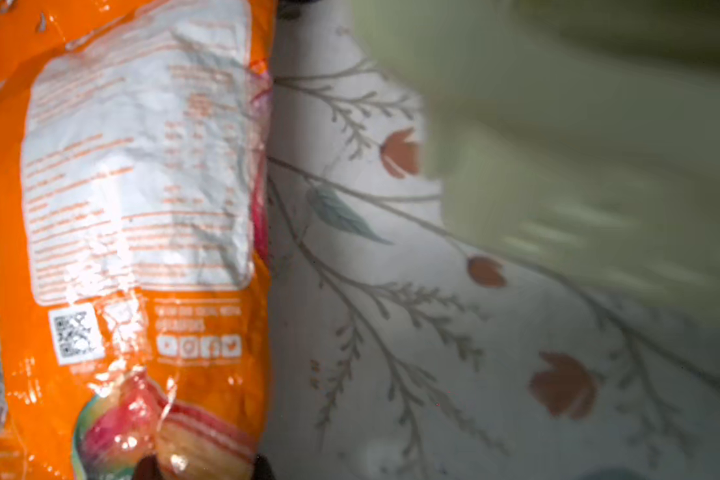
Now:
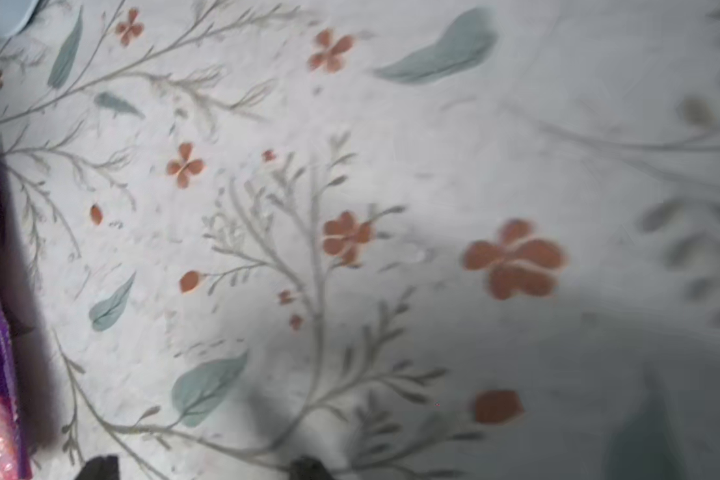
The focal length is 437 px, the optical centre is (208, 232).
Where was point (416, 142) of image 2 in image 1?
hidden
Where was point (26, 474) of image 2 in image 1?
out of view
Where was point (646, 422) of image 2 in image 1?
out of view
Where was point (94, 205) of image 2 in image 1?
out of view
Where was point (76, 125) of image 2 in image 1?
out of view
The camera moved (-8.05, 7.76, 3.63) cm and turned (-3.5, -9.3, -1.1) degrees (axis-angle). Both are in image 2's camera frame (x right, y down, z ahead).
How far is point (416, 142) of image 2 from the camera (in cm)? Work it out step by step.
In image 1: hidden, so can't triangulate
Depth ≈ 10.7 cm
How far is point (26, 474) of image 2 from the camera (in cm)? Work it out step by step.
In image 1: out of view, so can't triangulate
Depth ≈ 15.3 cm
